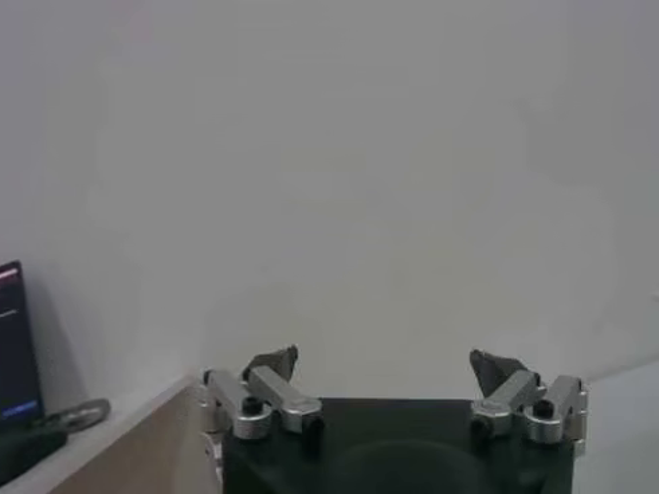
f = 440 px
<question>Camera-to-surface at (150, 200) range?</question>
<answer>69.9 cm</answer>
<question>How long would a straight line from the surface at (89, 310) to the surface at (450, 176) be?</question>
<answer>60.0 cm</answer>
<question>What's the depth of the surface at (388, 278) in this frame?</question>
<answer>65.3 cm</answer>
